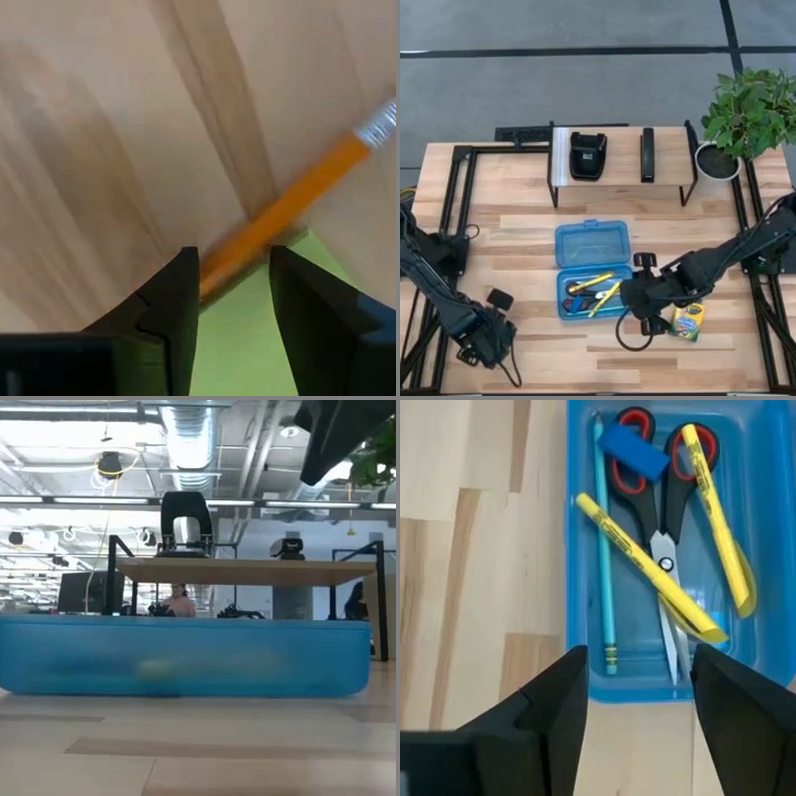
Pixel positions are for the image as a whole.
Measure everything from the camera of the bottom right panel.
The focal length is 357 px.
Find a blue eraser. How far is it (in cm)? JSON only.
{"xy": [630, 449], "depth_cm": 24.4}
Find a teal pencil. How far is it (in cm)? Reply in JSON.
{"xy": [604, 554], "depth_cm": 24.5}
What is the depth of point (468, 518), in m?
0.251
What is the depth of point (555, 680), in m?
0.078
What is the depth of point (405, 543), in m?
0.246
